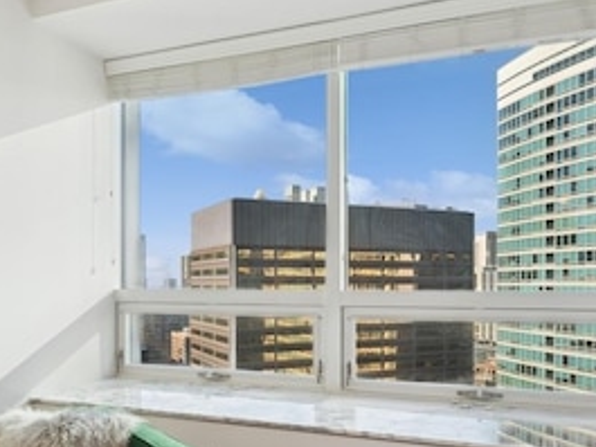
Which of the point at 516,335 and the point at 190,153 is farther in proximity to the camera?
the point at 190,153

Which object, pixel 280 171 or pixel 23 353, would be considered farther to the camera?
pixel 280 171

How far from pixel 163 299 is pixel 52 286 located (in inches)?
25.9

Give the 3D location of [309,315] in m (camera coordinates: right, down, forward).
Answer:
(0.04, 0.51, 3.09)

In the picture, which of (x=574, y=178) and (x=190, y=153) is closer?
(x=574, y=178)

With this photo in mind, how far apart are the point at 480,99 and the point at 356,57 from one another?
2.03 feet

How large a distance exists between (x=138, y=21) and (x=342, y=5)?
1.00m

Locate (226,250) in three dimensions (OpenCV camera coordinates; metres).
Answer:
(-0.42, 0.17, 3.26)

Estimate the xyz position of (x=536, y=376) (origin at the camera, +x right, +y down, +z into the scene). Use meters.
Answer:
(1.07, 0.71, 2.71)

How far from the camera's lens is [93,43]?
3199 millimetres

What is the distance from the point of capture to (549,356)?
2717mm

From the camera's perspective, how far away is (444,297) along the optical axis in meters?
2.89

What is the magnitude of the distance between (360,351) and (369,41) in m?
1.53

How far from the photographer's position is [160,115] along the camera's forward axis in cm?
345

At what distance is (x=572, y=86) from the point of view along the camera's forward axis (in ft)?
9.33

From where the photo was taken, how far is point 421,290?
2935mm

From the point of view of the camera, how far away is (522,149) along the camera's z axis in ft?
9.33

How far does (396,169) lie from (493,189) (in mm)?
463

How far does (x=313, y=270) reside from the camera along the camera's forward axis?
3119 millimetres

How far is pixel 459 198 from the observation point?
2920 mm

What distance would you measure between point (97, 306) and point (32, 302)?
530mm
